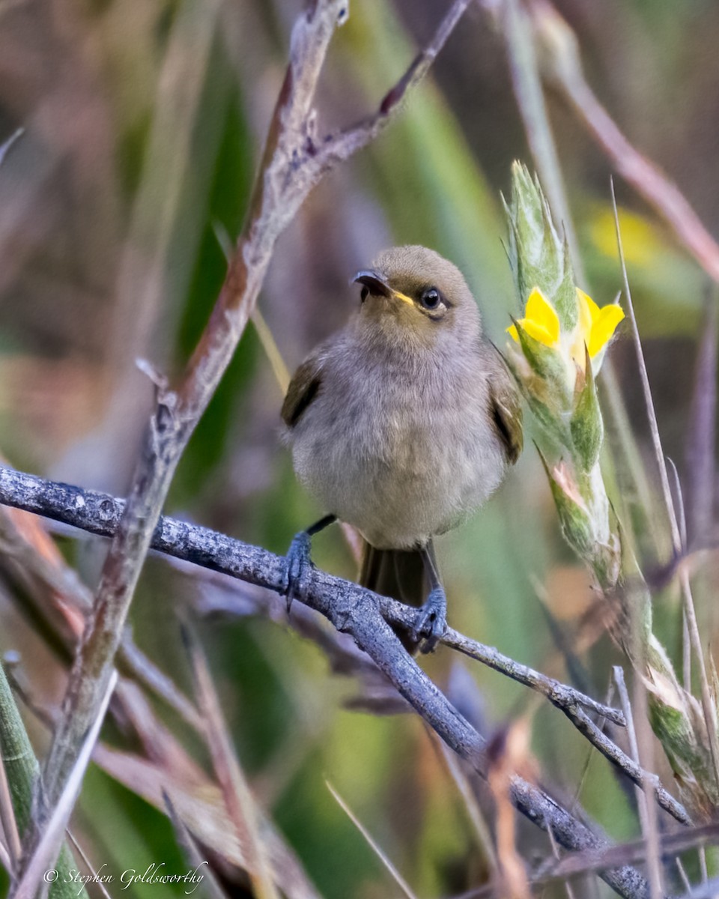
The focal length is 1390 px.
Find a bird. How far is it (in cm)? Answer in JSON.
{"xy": [404, 425], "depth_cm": 30.1}
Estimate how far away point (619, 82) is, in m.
0.329
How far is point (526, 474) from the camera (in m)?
0.335
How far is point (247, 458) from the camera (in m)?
0.334
